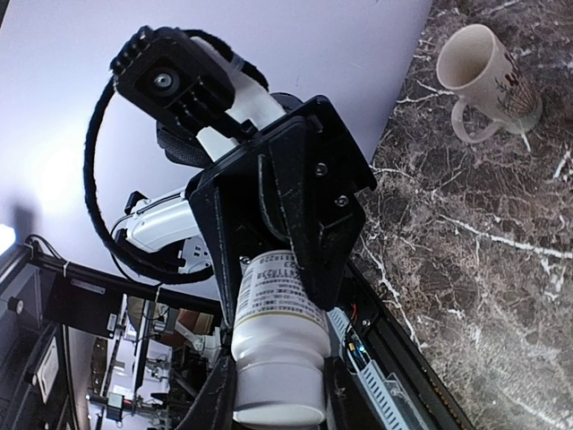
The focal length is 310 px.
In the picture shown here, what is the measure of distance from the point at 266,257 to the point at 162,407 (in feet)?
11.77

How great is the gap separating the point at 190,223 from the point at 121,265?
464 millimetres

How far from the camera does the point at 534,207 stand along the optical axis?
0.921ft

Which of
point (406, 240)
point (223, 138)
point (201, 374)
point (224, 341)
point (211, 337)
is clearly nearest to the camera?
point (223, 138)

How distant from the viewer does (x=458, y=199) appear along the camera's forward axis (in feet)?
1.33

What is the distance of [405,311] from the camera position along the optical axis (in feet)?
1.46

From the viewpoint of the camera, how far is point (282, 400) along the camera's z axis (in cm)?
7.1

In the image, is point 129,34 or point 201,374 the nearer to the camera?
point 129,34

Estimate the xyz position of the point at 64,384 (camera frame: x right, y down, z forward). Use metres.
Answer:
(-3.732, 2.940, 3.876)

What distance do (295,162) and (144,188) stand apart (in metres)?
0.60

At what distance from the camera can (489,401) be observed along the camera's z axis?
257 millimetres

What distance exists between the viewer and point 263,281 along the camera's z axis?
0.340 ft

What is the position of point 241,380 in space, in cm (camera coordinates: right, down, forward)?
(-1.1, 4.8, 8.0)

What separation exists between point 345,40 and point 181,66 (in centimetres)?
61.9

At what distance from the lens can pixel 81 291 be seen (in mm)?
764

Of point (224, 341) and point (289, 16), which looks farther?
point (224, 341)

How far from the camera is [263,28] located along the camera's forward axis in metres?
0.56

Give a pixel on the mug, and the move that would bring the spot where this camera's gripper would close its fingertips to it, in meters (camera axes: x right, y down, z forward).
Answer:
(487, 76), offset (0.218, -0.197, 0.153)
